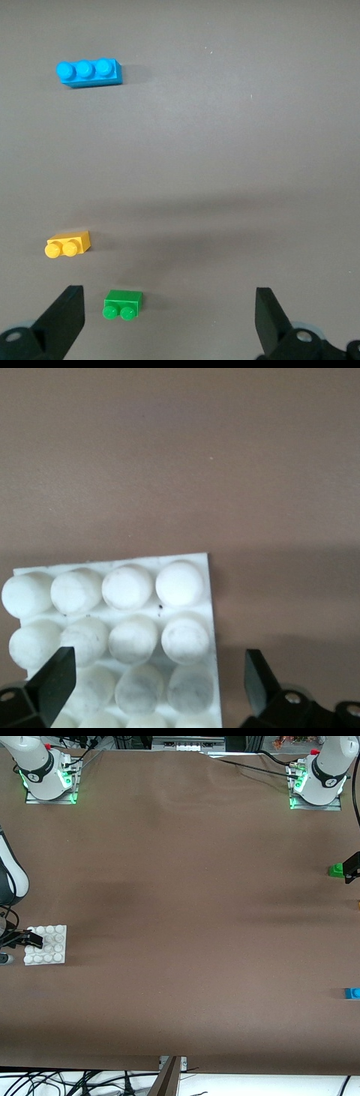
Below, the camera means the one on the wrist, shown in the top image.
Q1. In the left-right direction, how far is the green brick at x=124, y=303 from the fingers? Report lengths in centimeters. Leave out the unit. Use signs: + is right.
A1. -11.0

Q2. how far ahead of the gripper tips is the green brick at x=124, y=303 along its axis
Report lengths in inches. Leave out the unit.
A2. 13.7

